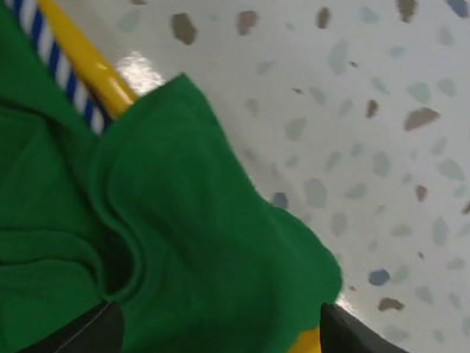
Prompt: in the photo, does the striped cloth at pixel (x=50, y=57) have to go down or up to get to the green cloth at pixel (x=5, y=218)?
Response: down

Prompt: Would the striped cloth at pixel (x=50, y=57) need to be nudged right or left to be horizontally centred in the image?
Response: right

Prompt: State whether the gripper appears to the left or right of the green cloth at pixel (x=5, y=218) in the photo.
Response: right

Prompt: So if the arm pushes the gripper 2 inches forward, do the fingertips end up past the striped cloth at pixel (x=50, y=57) or not? Reply YES or NO.
Response: NO

